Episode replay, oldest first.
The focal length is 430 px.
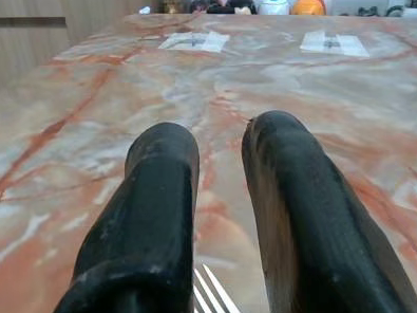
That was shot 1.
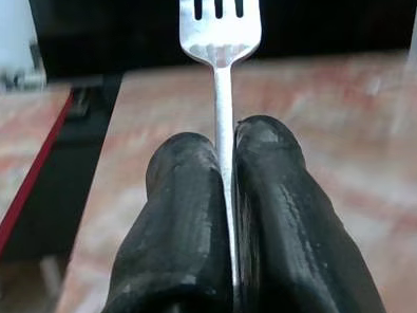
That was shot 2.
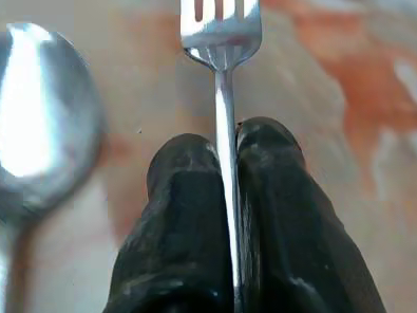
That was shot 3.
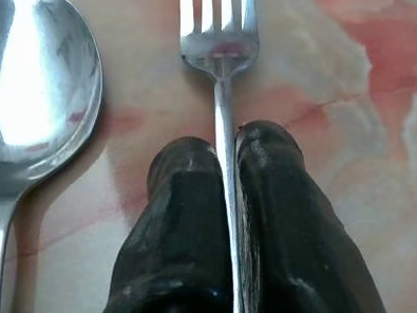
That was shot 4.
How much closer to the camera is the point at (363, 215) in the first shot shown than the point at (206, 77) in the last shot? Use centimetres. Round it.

6 cm

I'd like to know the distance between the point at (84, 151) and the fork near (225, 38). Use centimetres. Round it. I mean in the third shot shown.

5 cm

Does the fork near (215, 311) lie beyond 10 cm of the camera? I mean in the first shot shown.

yep

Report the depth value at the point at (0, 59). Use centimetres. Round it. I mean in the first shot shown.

101 cm

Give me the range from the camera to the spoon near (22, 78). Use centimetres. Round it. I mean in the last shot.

11 cm

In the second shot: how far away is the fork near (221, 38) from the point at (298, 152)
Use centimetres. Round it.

5 cm

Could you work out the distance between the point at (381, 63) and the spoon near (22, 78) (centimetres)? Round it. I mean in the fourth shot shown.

11 cm

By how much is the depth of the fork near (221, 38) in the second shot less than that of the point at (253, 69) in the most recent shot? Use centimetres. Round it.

2 cm

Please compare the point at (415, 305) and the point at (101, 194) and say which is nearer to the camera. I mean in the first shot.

the point at (415, 305)

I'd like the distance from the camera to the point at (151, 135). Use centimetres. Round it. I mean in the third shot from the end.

57 cm

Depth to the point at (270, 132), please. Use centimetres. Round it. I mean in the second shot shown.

9 cm

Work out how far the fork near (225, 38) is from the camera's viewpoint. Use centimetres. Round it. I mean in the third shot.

13 cm

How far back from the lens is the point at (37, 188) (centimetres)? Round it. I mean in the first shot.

34 cm

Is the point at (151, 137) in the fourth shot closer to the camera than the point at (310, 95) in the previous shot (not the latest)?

yep

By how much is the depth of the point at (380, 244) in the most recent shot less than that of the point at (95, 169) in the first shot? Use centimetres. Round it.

25 cm

